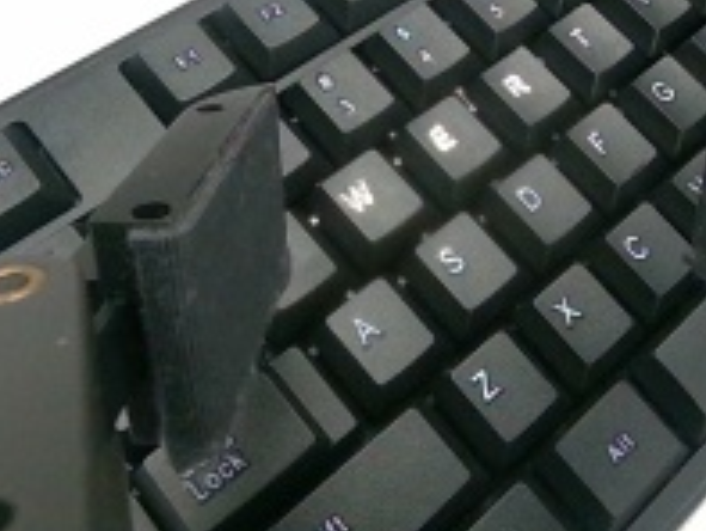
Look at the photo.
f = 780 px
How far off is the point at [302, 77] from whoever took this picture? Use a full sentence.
The point at [302, 77] lies at roughly 14 cm from the camera.
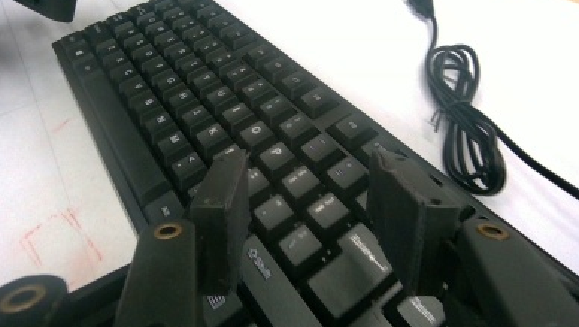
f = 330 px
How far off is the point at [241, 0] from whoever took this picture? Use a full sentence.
The point at [241, 0] lies at roughly 30 cm from the camera.
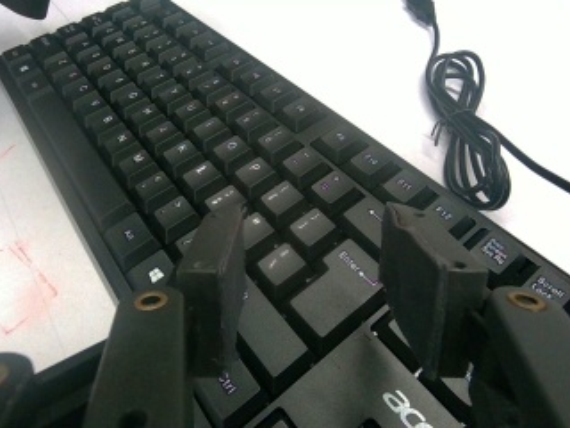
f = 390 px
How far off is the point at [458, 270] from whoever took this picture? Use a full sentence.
The point at [458, 270] lies at roughly 7 cm from the camera.
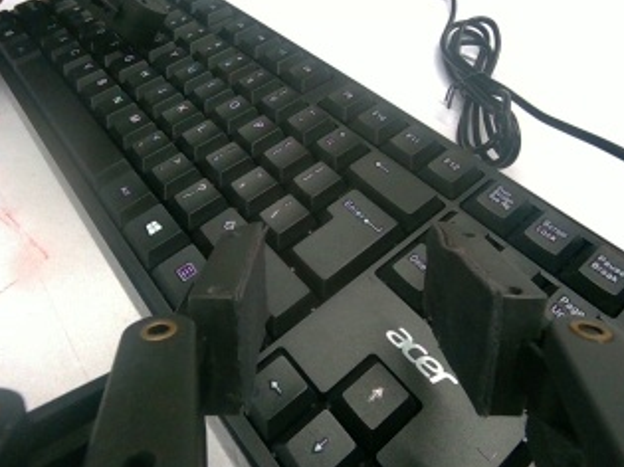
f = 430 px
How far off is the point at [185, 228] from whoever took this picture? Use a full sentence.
The point at [185, 228] lies at roughly 15 cm from the camera.
